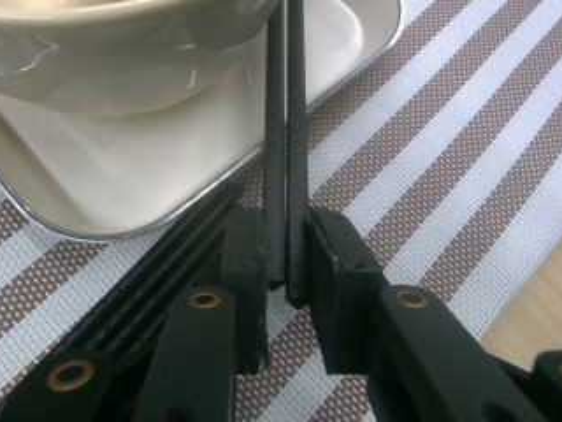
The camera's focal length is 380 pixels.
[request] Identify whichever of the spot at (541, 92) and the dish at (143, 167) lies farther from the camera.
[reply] The farther one is the spot at (541, 92).
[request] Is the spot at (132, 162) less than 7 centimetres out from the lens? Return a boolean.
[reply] False
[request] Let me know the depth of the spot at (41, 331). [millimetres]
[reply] I'd say 105 millimetres.
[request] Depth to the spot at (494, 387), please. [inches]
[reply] Depth: 2.0 inches.
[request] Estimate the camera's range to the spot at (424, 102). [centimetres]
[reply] Its depth is about 15.6 centimetres.
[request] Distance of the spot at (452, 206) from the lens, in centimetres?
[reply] 14.4 centimetres from the camera.
